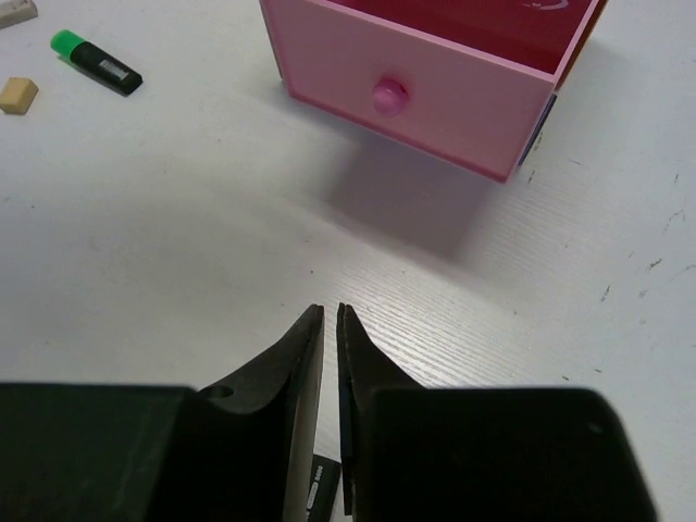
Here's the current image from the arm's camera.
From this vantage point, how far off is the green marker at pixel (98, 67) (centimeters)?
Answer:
39.8cm
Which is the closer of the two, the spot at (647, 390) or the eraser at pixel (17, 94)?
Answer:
The spot at (647, 390)
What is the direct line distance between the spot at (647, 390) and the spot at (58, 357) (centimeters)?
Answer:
40.1cm
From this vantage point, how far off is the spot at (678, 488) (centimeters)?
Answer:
3.0cm
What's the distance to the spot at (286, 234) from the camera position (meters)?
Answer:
0.330m
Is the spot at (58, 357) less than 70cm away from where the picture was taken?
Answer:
Yes
